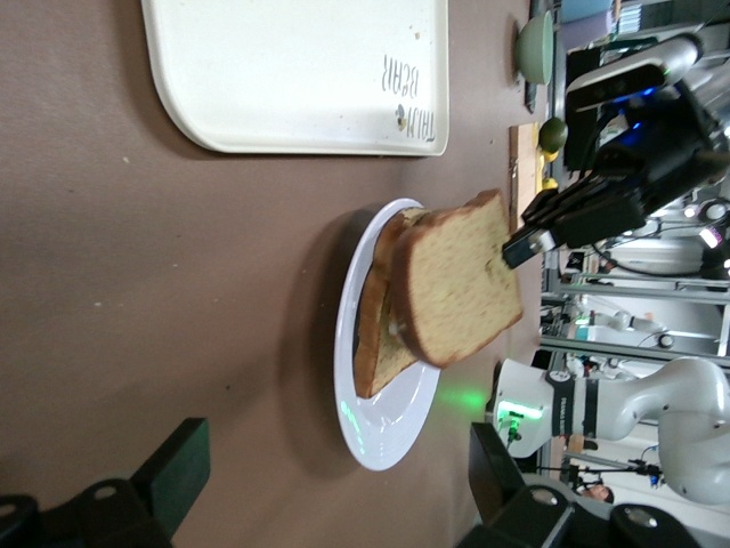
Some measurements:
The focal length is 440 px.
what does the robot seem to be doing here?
it looks like robot arms are handling slices of bread at a plate, maybe to make a sandwich.
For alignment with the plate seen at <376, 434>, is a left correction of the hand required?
No.
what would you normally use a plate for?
it's normally used for serving or holding food.
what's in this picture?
a sideways view of a brown tabletop with slices of bread on a white plate, a white tray with writing on it, and robot arms around the table.
